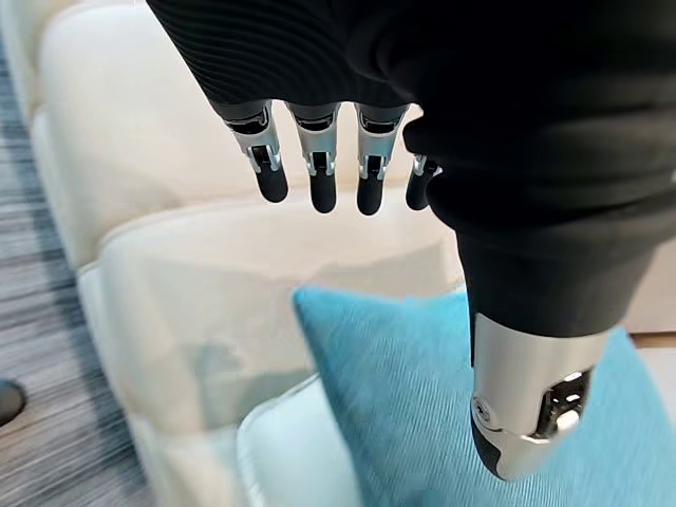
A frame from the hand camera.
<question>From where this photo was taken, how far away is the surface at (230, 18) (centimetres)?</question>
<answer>about 6.1 cm</answer>
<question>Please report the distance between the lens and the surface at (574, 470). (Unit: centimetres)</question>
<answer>about 17.9 cm</answer>
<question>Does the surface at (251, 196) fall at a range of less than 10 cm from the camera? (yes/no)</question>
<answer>no</answer>
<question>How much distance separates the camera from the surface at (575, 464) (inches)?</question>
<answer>about 7.2 in</answer>
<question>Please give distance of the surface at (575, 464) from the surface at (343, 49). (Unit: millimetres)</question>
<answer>about 229 mm</answer>
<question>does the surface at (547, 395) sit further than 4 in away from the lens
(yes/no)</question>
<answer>no</answer>
